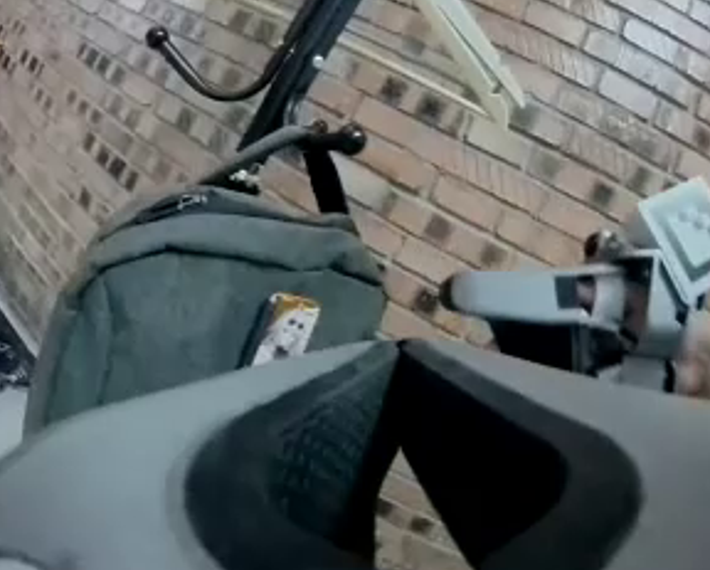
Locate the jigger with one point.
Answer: I can't tell, because I don't see any jigger.
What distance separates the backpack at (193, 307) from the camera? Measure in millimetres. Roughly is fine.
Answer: It's about 232 mm away.
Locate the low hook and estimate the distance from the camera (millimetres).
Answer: (336, 139), 237 mm
